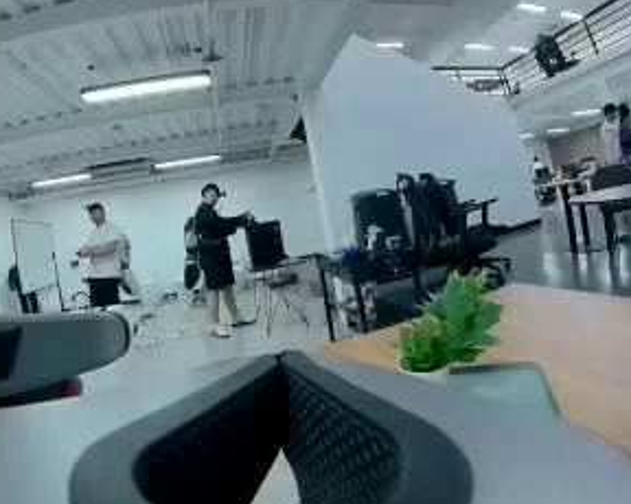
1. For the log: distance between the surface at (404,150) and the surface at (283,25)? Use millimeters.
roughly 2368 mm
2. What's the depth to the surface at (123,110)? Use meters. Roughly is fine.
Somewhere near 3.22 m.
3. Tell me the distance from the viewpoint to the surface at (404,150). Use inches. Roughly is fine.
It's roughly 165 in from the lens.
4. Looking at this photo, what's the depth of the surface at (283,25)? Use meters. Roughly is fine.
Looks like 2.44 m.
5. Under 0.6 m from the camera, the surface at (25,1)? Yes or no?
No
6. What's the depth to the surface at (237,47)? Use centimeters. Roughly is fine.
Estimated at 265 cm.
